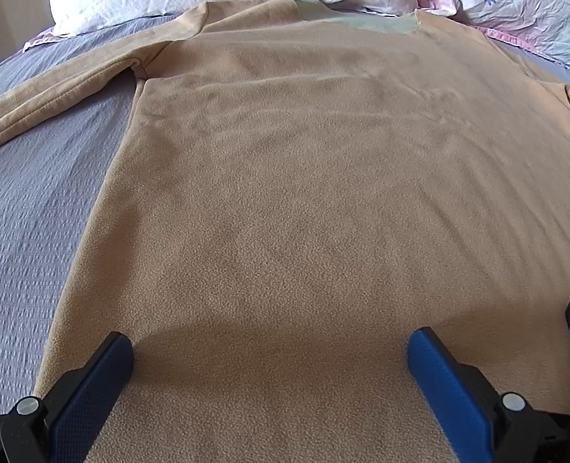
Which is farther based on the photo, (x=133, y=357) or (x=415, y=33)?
(x=415, y=33)

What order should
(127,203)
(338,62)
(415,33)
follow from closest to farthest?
1. (127,203)
2. (338,62)
3. (415,33)

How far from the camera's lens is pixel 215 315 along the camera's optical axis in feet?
0.381

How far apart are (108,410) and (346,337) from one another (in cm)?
8.4

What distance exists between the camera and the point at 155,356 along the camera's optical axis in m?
0.105

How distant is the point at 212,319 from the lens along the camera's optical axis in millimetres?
115

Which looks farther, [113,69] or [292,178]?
[113,69]

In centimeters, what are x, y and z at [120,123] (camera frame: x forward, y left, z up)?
(19.4, 10.9, 7.3)

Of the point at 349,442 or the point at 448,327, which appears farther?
the point at 448,327

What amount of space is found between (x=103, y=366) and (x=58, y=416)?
2.6 centimetres

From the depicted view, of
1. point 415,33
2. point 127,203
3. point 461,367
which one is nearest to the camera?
point 461,367

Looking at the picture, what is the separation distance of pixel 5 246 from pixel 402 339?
0.198m

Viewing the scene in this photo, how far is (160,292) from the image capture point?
4.72 inches

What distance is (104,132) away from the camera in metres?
0.188

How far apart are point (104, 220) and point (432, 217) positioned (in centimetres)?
15.2

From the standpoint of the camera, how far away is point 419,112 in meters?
0.203

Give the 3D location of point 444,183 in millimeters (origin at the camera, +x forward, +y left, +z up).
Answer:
(162, -86, 26)

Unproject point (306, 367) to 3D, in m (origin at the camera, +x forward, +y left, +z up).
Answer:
(0.106, -0.008, -0.046)

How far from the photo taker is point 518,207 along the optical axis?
0.511 ft

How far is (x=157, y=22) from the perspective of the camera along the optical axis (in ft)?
1.074

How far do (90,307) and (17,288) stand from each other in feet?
0.172

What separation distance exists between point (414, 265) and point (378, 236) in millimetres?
20

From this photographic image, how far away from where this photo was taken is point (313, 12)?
33.1 cm
